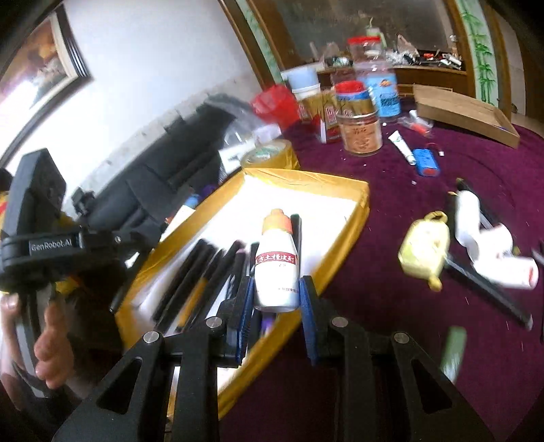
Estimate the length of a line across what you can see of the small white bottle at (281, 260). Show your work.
Real size ≈ 2.7 cm
Edge pixels: (255, 260), (299, 260)
Apparent size = 299 - 255 = 44 px
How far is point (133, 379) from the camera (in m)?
0.05
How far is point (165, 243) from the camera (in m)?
0.29
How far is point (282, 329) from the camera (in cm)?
15.4
